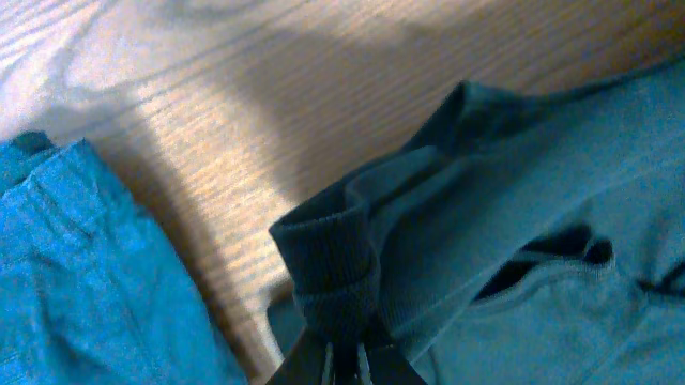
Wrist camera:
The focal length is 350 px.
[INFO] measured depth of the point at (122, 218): 209 mm
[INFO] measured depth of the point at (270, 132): 271 mm
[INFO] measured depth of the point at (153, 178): 275 mm
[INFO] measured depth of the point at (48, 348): 191 mm
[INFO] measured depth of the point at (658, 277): 229 mm
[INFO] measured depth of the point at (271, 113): 270 mm
